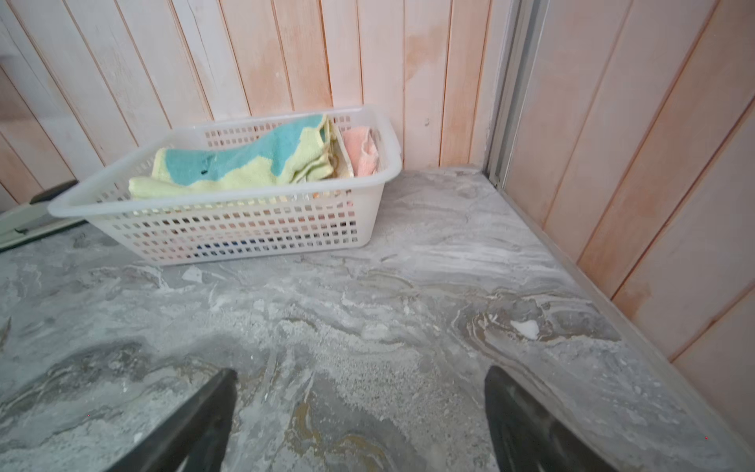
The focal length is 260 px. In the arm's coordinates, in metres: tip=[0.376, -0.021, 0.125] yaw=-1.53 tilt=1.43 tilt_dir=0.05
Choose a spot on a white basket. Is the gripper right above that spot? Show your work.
White basket: pixel (321, 215)
Going straight down, the gripper lands: below the picture
Error right in the picture ≈ -0.041 m
Error up in the picture ≈ 0.182 m
Picture right, in the arm's axes = (cos(yaw), sin(yaw)) = (cos(-1.53), sin(-1.53)) = (0.041, -0.999)
Picture up, in the arm's axes = (-sin(yaw), cos(yaw)) = (0.999, 0.041)
Move = error right × picture right + error up × picture up = -0.041 × (0.041, -0.999) + 0.182 × (0.999, 0.041) = (0.180, 0.048) m
Goal = tip + move = (0.376, -0.021) + (0.180, 0.048) = (0.556, 0.027) m
Distance to move = √(0.180² + 0.048²) = 0.186 m
Lined up (within 0.02 m)? 0.186 ≥ 0.02, so no
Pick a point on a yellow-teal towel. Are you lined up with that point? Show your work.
Yellow-teal towel: pixel (289, 156)
Going straight down, the gripper lands: below the picture
Error right in the picture ≈ -0.084 m
Error up in the picture ≈ 0.273 m
Picture right, in the arm's axes = (cos(yaw), sin(yaw)) = (cos(-1.53), sin(-1.53)) = (0.041, -0.999)
Picture up, in the arm's axes = (-sin(yaw), cos(yaw)) = (0.999, 0.041)
Move = error right × picture right + error up × picture up = -0.084 × (0.041, -0.999) + 0.273 × (0.999, 0.041) = (0.269, 0.095) m
Goal = tip + move = (0.376, -0.021) + (0.269, 0.095) = (0.645, 0.074) m
Distance to move = √(0.269² + 0.095²) = 0.285 m
Lined up (within 0.02 m)? 0.285 ≥ 0.02, so no
